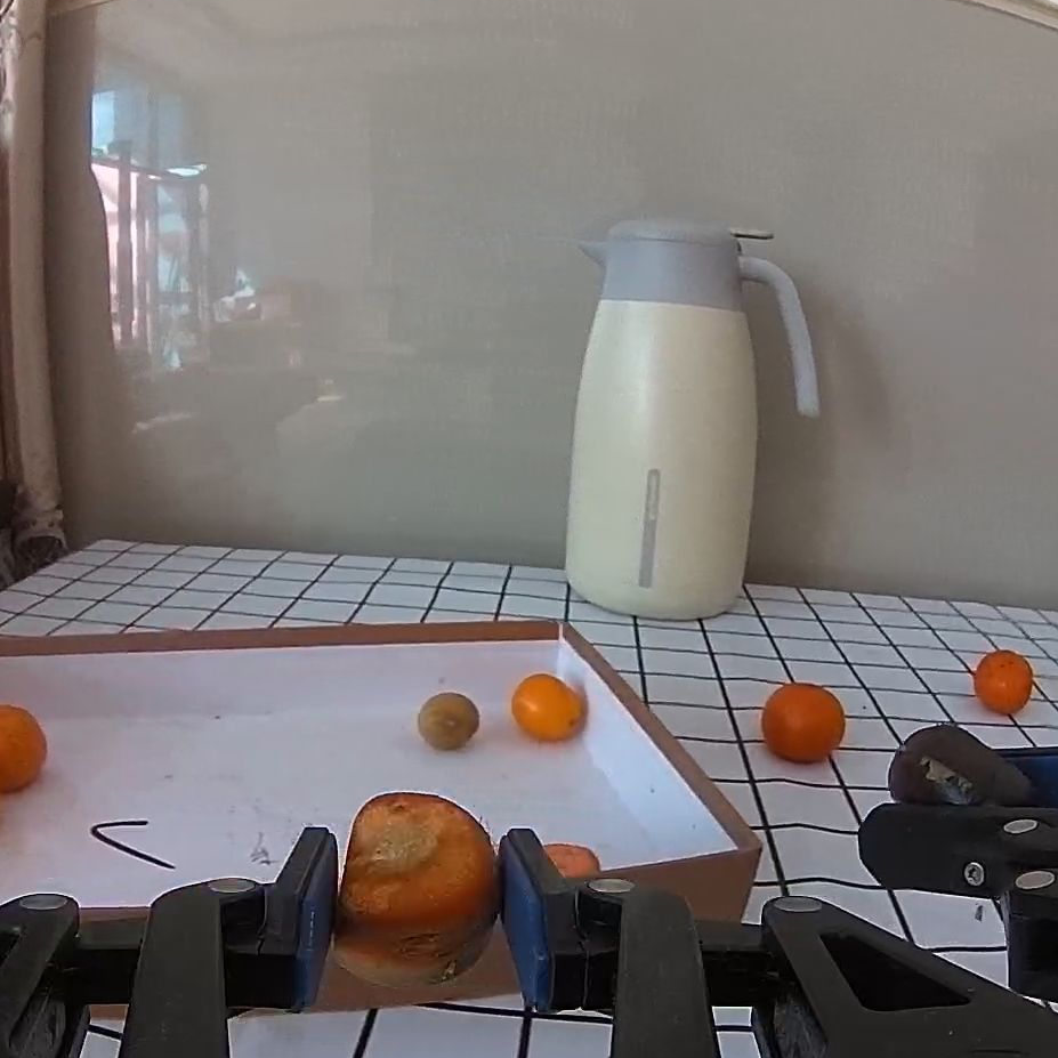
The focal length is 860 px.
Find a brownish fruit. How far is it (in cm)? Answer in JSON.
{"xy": [417, 893], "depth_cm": 13.6}
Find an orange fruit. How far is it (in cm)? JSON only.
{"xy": [5, 739], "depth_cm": 33.9}
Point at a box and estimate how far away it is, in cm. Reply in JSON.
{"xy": [194, 753], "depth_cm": 39.0}
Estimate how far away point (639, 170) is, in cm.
59.5
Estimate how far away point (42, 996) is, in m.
0.08
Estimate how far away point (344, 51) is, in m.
0.60
